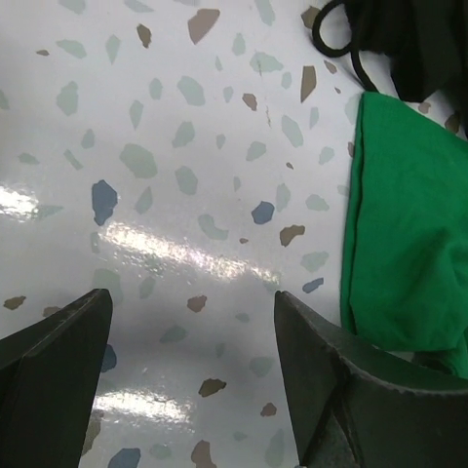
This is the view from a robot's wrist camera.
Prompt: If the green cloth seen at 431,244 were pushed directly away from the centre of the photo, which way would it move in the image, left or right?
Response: right

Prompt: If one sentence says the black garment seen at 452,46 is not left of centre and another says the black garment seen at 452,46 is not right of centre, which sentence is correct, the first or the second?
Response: the first

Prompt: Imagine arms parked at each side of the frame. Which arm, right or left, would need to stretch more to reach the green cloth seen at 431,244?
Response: left

